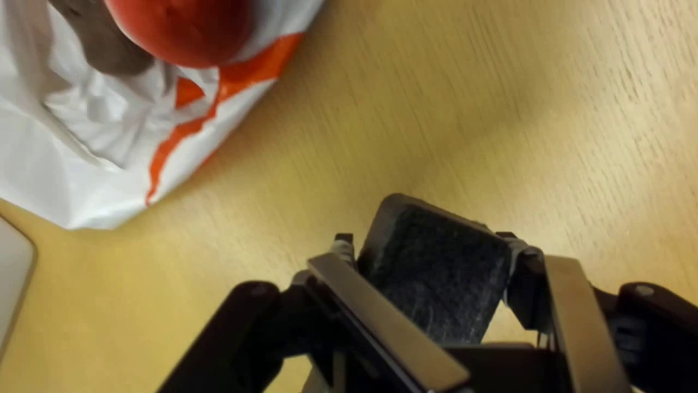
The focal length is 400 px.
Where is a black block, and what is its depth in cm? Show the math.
Location: (441, 267)
Edge pixels: (364, 244), (500, 300)
Apparent size = √((500 - 364)² + (300 - 244)²) = 147 px
Physical size ≈ 5.2 cm
Depth = focal length · physical size / apparent size = 400 · 5.2 / 147 = 14.1 cm
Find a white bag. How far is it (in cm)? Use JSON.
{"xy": [60, 172], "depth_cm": 31.7}
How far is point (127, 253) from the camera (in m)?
0.358
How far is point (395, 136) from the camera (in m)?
0.273
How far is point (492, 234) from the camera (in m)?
0.142
